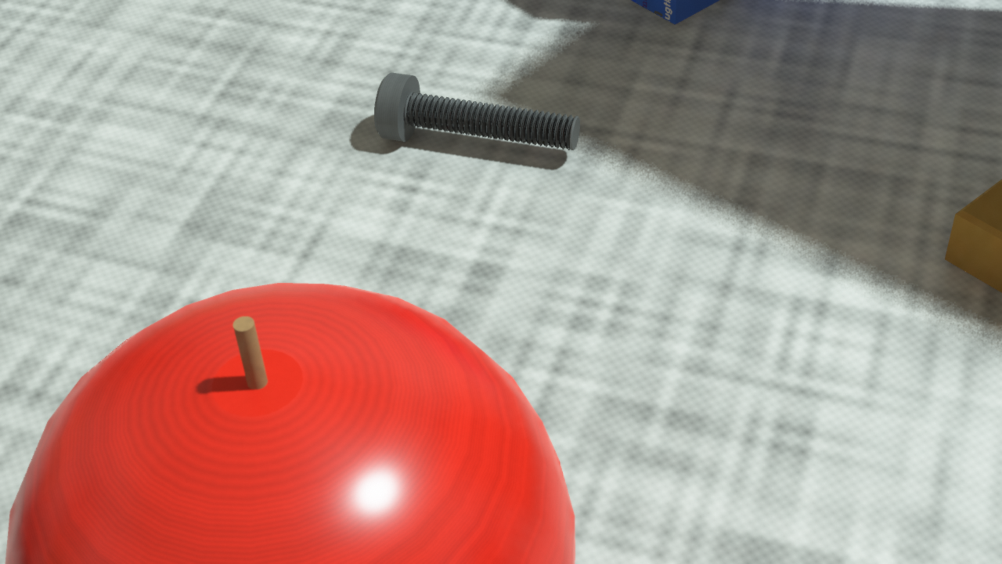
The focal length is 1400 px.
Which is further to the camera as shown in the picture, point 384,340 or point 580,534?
point 580,534

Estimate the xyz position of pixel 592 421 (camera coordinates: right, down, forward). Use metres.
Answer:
(0.017, 0.026, 0.260)

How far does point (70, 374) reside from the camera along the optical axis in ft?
0.901

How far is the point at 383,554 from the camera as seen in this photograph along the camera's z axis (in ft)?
0.534

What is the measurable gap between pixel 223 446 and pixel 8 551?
37mm

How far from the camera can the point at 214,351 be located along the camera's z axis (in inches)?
7.00

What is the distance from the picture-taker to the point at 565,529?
188 millimetres

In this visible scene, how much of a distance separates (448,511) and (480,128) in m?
0.159

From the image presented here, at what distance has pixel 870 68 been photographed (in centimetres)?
33.8

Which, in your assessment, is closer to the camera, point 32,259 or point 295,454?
point 295,454

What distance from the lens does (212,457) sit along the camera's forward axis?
0.166 meters

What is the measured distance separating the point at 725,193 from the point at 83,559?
17.9 cm

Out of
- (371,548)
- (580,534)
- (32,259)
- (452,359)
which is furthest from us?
(32,259)

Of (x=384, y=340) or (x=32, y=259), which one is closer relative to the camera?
(x=384, y=340)

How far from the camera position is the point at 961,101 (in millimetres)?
327

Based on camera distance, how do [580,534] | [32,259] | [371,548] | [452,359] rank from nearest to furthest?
[371,548], [452,359], [580,534], [32,259]

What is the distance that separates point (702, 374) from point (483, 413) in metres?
0.097

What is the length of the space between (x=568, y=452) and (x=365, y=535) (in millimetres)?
97

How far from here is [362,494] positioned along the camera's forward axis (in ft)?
0.540

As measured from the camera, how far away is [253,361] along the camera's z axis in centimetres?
16.8

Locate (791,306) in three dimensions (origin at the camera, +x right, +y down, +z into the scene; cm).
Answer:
(5.8, 0.5, 28.0)

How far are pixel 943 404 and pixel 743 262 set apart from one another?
52mm

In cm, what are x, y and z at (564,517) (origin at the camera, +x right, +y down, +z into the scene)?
(0.9, 3.2, 18.8)
